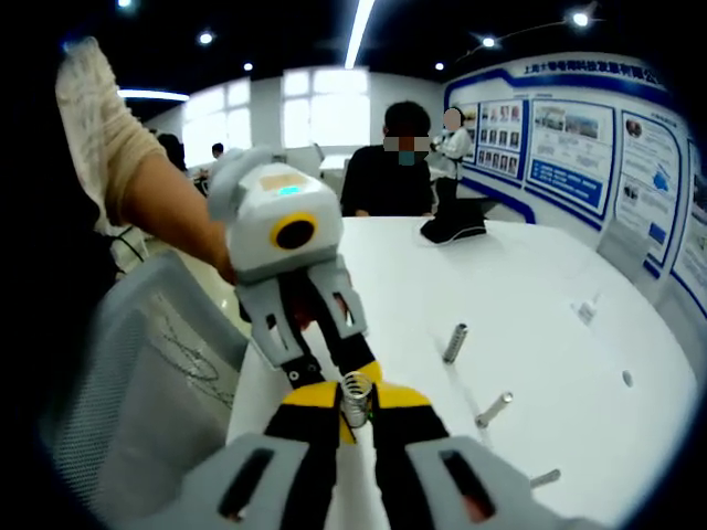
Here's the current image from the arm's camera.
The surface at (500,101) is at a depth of 202.6cm.
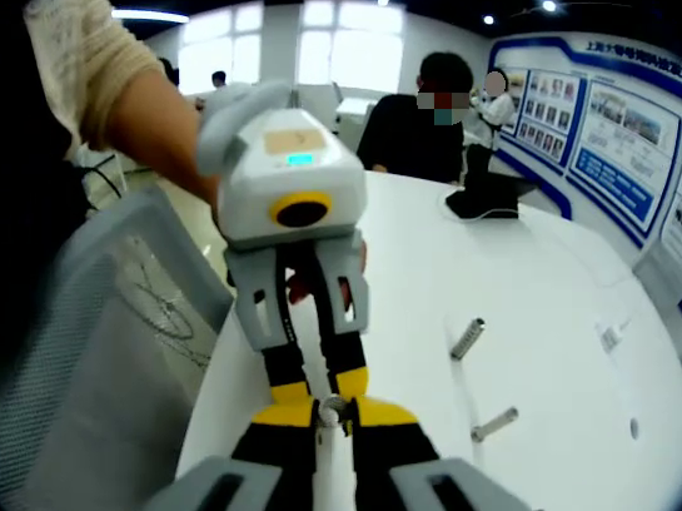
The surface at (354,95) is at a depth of 385.9cm.
